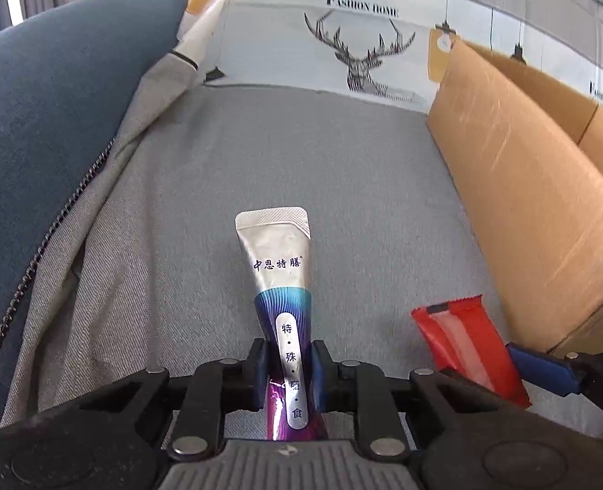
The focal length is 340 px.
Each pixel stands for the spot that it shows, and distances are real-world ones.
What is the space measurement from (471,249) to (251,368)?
228 millimetres

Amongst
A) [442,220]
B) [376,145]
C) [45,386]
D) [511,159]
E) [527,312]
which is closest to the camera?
[45,386]

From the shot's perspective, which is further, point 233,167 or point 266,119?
point 266,119

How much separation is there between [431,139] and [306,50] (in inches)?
10.55

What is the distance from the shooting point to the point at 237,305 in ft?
0.638

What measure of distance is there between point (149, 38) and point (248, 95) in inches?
5.88

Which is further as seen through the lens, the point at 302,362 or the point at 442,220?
the point at 442,220

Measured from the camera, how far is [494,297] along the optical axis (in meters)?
0.232

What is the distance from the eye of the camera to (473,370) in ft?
0.493

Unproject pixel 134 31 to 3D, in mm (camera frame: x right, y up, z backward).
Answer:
(-165, 219, -258)

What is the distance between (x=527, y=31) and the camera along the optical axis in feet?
1.499

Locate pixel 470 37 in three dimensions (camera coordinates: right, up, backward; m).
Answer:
(0.315, 0.389, -0.480)

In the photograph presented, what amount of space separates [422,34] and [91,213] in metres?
0.581

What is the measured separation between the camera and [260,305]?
6.05 inches

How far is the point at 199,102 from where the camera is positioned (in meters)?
0.380

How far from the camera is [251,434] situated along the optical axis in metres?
0.145

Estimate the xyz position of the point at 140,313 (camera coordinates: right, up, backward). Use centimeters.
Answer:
(-8.6, -3.6, -16.2)

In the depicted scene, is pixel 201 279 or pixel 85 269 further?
pixel 201 279

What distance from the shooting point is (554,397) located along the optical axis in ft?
0.561

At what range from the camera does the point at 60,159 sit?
7.24 inches

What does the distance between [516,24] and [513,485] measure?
2.445ft

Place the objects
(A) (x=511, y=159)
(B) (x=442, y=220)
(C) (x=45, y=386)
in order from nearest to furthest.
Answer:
(C) (x=45, y=386), (A) (x=511, y=159), (B) (x=442, y=220)

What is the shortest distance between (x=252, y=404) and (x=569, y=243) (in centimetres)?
19.9
